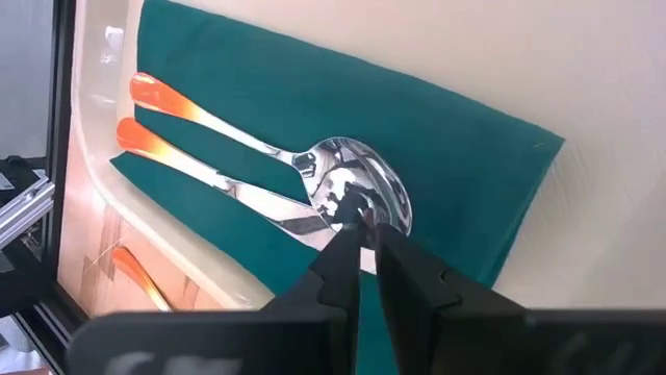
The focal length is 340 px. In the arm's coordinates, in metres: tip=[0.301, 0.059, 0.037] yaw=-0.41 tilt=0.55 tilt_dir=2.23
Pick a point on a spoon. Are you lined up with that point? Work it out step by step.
Spoon: pixel (354, 188)
Where the gripper would land: (392, 224)
Offset right in the picture ≈ -0.017 m
Offset up in the picture ≈ 0.014 m
Picture right, in the arm's axes = (cos(yaw), sin(yaw)) = (cos(-0.41), sin(-0.41)) = (0.917, -0.399)
Picture up, in the arm's axes = (-sin(yaw), cos(yaw)) = (0.399, 0.917)
Move = offset right * picture right + offset up * picture up = -0.017 * (0.917, -0.399) + 0.014 * (0.399, 0.917) = (-0.010, 0.020) m
New position = tip + move = (0.301, 0.059) + (-0.010, 0.020) = (0.291, 0.079) m
Length of the move = sqrt((-0.010)^2 + 0.020^2) = 0.022 m
Lined up (within 0.02 m)? 0.022 >= 0.02, so no
